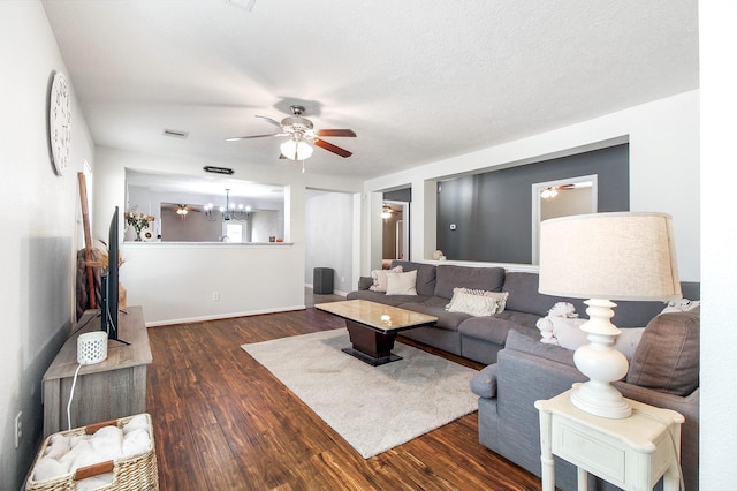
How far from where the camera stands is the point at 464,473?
1.78 metres

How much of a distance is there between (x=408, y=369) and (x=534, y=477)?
153 centimetres

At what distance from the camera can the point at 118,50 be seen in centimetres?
226

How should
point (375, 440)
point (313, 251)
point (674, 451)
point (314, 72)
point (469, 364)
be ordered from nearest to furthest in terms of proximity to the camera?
point (674, 451)
point (375, 440)
point (314, 72)
point (469, 364)
point (313, 251)

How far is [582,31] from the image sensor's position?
80.9 inches

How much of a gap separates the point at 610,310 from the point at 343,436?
165cm

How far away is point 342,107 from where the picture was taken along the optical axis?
3201mm

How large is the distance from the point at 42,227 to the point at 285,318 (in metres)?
3.68

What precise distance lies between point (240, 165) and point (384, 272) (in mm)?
2854

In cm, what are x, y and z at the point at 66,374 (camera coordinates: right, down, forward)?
(-144, 61, 160)

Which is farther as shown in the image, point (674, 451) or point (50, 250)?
point (50, 250)

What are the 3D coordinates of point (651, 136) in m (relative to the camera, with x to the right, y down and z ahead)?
(2.57, -0.99, 3.06)

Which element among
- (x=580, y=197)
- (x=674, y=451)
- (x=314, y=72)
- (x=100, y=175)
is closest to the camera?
(x=674, y=451)

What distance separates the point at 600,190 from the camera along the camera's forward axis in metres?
4.72

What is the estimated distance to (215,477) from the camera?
1.75 m

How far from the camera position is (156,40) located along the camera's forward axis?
7.08ft

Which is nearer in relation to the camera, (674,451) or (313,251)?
(674,451)

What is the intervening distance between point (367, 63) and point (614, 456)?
2550mm

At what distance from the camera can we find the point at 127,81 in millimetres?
2693

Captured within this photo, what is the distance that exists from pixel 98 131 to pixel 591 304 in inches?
195

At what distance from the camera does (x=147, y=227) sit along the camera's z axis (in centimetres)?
485

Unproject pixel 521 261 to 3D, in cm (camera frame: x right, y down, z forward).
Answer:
(257, 26, 566)

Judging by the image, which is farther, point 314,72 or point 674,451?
point 314,72
